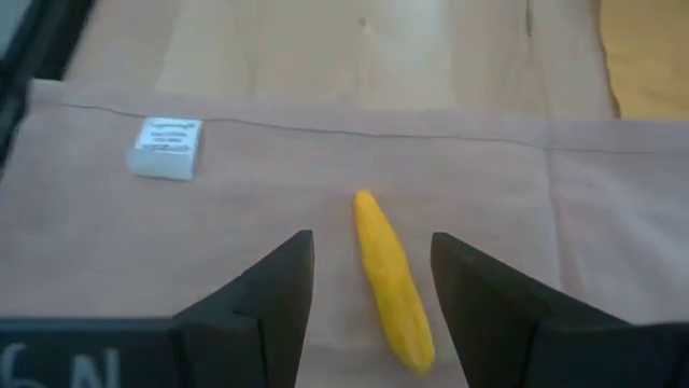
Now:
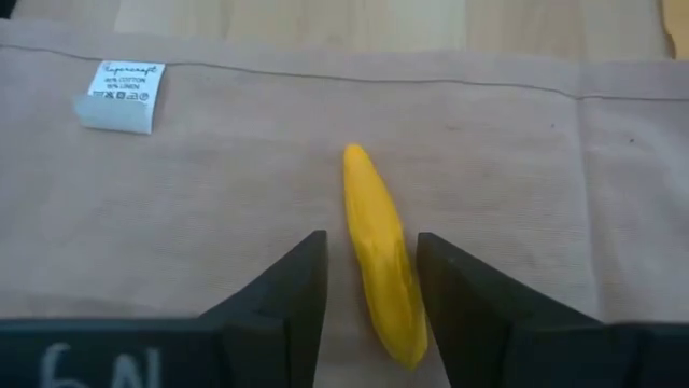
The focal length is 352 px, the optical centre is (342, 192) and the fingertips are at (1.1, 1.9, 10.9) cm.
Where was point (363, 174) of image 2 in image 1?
[372, 214]
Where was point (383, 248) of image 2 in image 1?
[392, 277]
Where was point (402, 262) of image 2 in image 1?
[410, 288]
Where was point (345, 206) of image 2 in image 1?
[358, 242]
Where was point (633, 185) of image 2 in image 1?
[593, 222]
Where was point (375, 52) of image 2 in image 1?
[379, 111]
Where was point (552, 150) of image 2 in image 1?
[527, 194]
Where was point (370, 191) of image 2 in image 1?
[380, 230]
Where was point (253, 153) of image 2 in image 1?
[278, 197]
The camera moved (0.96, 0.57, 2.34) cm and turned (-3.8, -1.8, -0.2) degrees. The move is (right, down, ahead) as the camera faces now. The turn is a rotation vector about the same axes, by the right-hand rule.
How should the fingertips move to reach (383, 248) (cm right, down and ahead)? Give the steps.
In image 1: (392, 277)
Lens distortion: small, but the point shifts too little to triangulate reliably
Depth by eye ≈ 10.2 cm
Right of the camera = (x − centre x) × depth ÷ focal length = (383 − 342) × 10.2 ÷ 352 = 1.2 cm
Down from the camera = (y − centre y) × depth ÷ focal length = (248 − 192) × 10.2 ÷ 352 = 1.6 cm
Offset = (right, down, depth) − fingertips = (1.2, 1.6, 10.2) − (1.1, 1.9, 10.9) = (0.1, -0.3, -0.7) cm
Between the fingers? yes
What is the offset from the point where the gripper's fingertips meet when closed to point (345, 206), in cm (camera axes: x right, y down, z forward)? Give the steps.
In image 1: (358, 242)
Lens distortion: small
Without the rotation = (358, 242) rotated by (3.8, 1.8, 0.2) degrees = (369, 219)
Parallax in x = 369 − 345 = 24 px
Pixels from centre = 369 − 342 = 27 px
Depth = (focal length × move right − pixels from centre × move ahead) ÷ parallax = (352 × 0.96 − 27 × 2.34) ÷ 24 = (337.92 − 63.18) ÷ 24 = 274.74 ÷ 24 = 11.4 cm
Right of the camera = (x − centre x) × depth ÷ focal length = (345 − 342) × 11.4 ÷ 352 = 0.1 cm
Down from the camera = (y − centre y) × depth ÷ focal length = (206 − 192) × 11.4 ÷ 352 = 0.5 cm
Offset = (right, down, depth) − fingertips = (0.1, 0.5, 11.4) − (1.1, 1.9, 10.9) = (-1.0, -1.4, 0.5) cm
Between the fingers? maybe
